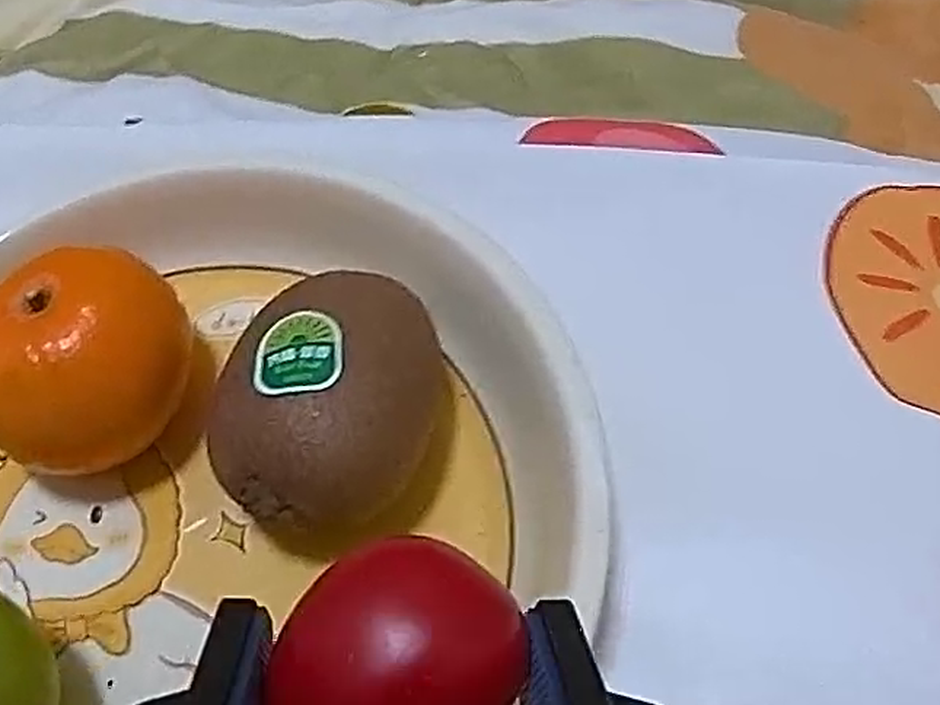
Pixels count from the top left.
- open gripper how much for the kiwi (centimetres)? Number only.
= 4.5
- Looking at this photo, is the plate or the kiwi farther from where the picture was taken?
= plate
